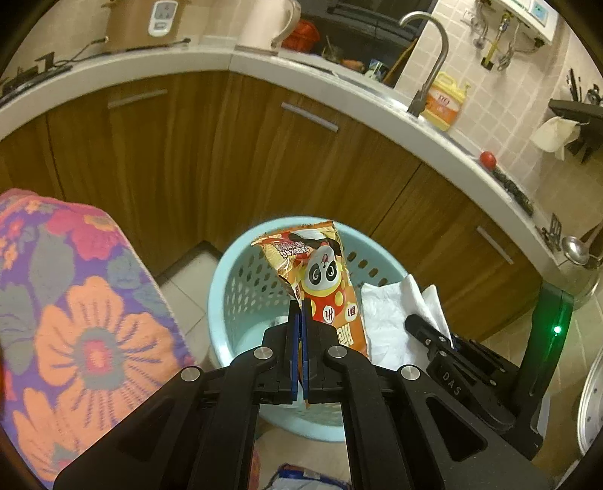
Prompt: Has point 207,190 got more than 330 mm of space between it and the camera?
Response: yes

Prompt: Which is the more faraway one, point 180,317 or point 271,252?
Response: point 180,317

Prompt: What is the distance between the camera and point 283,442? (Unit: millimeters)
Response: 542 mm

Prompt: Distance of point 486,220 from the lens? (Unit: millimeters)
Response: 366 mm

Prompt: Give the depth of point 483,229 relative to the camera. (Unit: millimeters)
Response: 380 mm

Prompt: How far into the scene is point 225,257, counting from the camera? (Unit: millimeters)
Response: 226 mm

